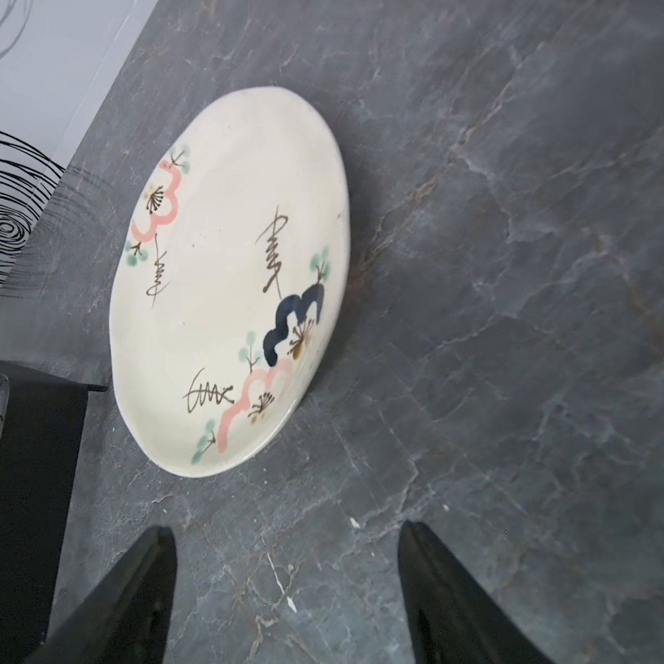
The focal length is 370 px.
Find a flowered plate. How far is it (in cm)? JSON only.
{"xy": [228, 284], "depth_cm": 21.4}
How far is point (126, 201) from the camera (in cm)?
33.6
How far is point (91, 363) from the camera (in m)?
0.331
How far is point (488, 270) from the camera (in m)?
0.129
